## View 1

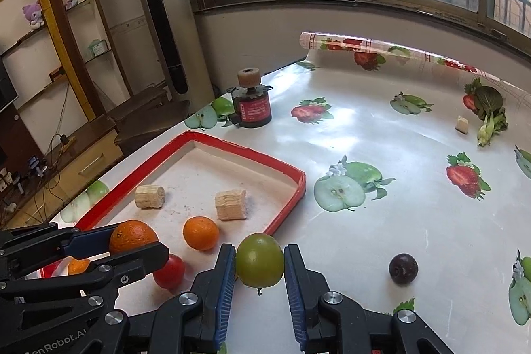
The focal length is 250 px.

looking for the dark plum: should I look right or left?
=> right
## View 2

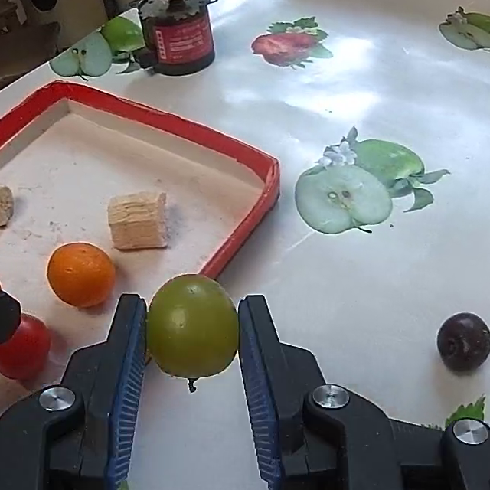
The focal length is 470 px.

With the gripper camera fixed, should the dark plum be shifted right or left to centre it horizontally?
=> left
